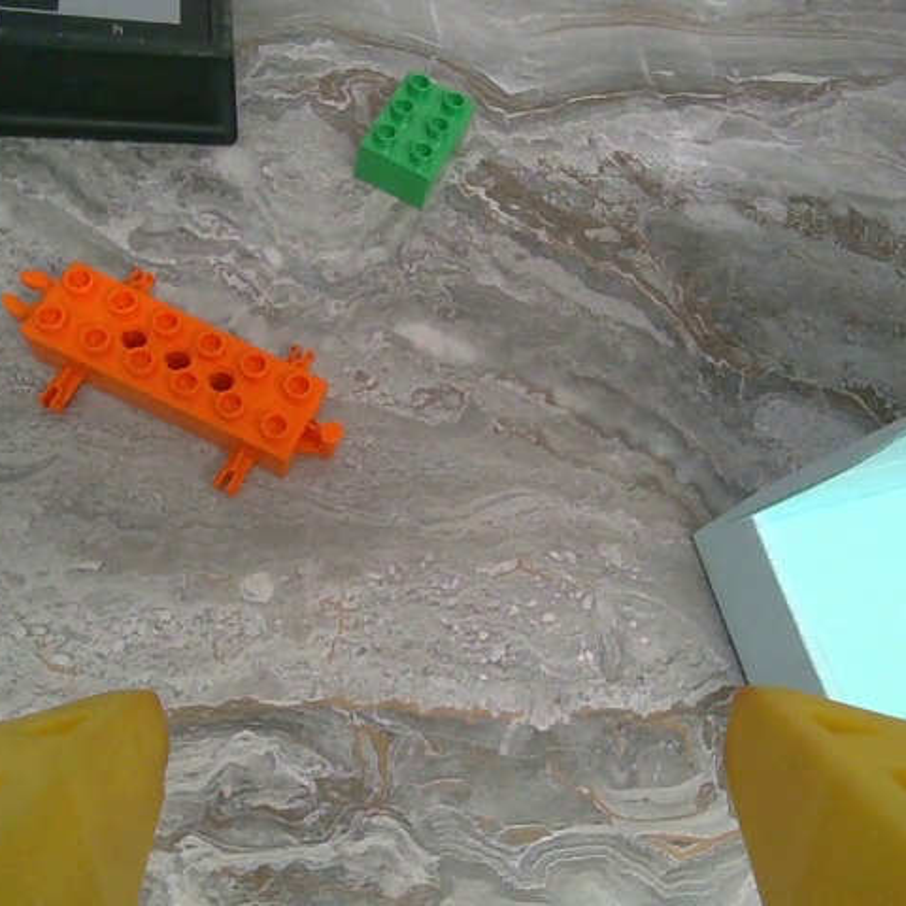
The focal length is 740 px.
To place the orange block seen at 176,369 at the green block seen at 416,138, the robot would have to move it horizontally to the right in the image.
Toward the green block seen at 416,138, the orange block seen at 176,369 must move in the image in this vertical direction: up.
